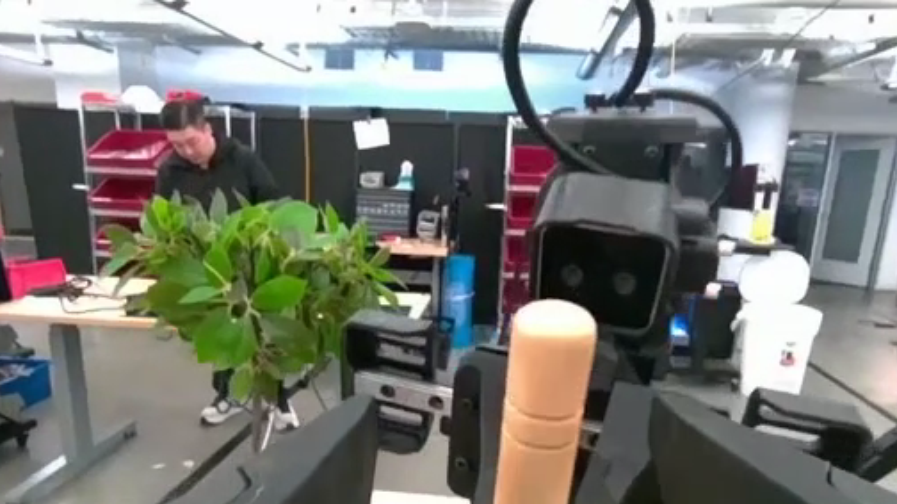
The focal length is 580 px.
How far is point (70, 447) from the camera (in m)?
2.480
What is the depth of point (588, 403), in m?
0.210
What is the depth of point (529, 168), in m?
4.532
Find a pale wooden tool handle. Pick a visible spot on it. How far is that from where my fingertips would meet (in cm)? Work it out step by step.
Where the fingertips would meet: pixel (519, 426), depth ≈ 11.0 cm
Pale wooden tool handle: pixel (554, 323), depth ≈ 11.0 cm
Ahead = object depth - fingertip depth = 11.0 - 11.0 = 0.0 cm
Right of the fingertips ≈ 0.7 cm
Down from the fingertips ≈ -2.0 cm
Total distance = √(ahead² + right² + down²) = √(0.0² + 0.7² + (-2.0)²) = 2.1 cm
